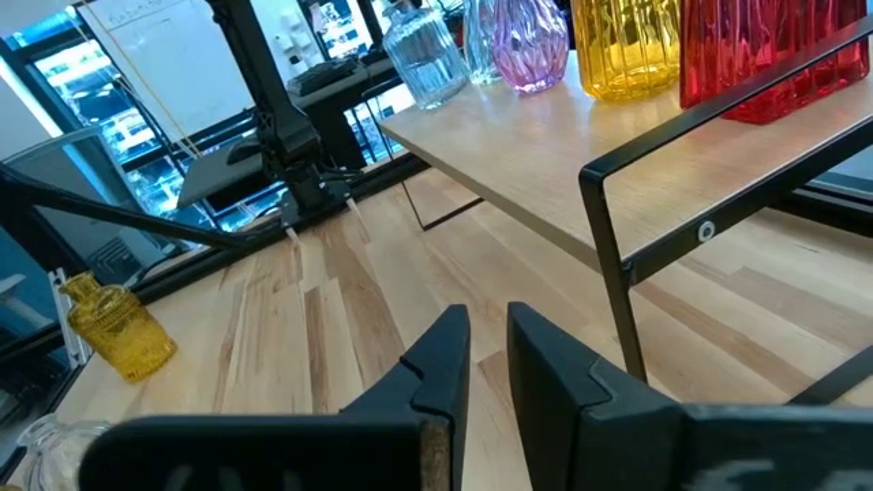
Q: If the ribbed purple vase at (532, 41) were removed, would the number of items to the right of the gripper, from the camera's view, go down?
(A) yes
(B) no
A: (A) yes
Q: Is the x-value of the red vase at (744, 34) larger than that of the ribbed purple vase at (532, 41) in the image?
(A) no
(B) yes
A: (B) yes
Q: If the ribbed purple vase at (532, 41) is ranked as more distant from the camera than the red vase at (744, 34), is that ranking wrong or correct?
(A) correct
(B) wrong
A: (A) correct
